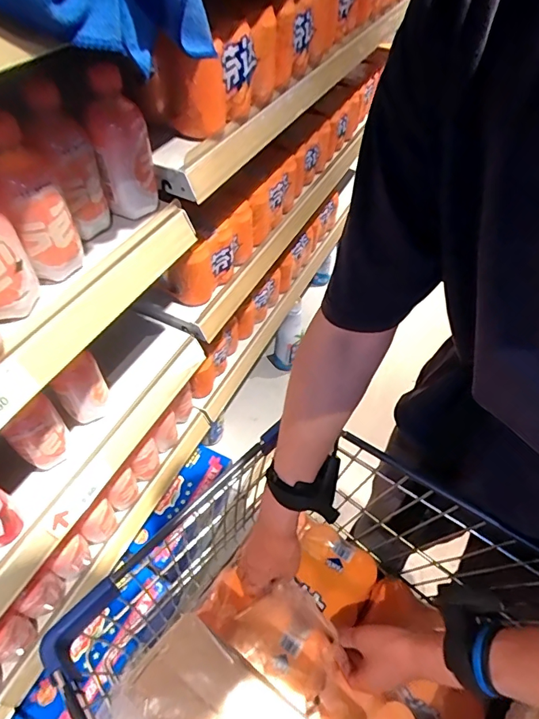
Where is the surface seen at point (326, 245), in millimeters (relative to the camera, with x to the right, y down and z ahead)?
(176, -355, 1356)

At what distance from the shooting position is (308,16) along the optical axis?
0.667 m

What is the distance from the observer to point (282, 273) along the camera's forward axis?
3.690 feet

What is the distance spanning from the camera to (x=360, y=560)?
67.4cm

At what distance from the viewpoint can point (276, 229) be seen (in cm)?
91.1

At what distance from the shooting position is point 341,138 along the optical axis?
110.8 centimetres

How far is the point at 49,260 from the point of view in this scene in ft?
1.434

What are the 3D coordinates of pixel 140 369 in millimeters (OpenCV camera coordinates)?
(-208, 15, 707)

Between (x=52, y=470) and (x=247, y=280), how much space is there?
18.25 inches

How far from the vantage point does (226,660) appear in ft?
1.128

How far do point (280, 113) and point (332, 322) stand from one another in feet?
1.535

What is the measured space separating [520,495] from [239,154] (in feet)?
1.752

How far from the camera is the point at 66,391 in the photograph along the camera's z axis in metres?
0.573

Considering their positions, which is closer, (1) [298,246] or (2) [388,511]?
(2) [388,511]

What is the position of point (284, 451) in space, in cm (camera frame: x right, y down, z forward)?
(1.6, 10.0, 47.2)

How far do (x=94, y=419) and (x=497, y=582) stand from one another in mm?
579

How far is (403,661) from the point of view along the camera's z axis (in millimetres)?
476

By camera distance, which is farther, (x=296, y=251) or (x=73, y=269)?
(x=296, y=251)

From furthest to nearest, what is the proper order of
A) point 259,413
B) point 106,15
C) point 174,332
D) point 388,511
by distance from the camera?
1. point 259,413
2. point 174,332
3. point 388,511
4. point 106,15

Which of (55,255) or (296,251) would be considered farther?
(296,251)

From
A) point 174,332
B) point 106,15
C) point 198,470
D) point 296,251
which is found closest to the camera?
point 106,15

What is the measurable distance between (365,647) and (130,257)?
529mm

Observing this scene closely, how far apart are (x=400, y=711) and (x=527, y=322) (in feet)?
1.879
